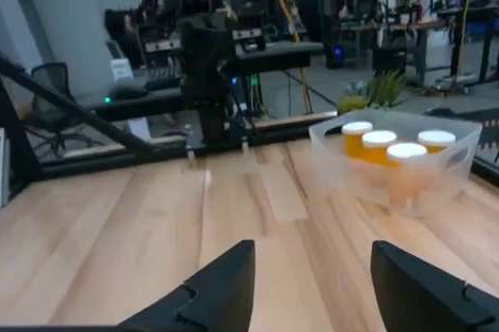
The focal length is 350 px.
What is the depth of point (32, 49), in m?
3.959
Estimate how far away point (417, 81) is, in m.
4.572
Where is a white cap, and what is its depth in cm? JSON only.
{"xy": [378, 138], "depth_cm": 46.4}
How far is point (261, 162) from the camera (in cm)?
62.1
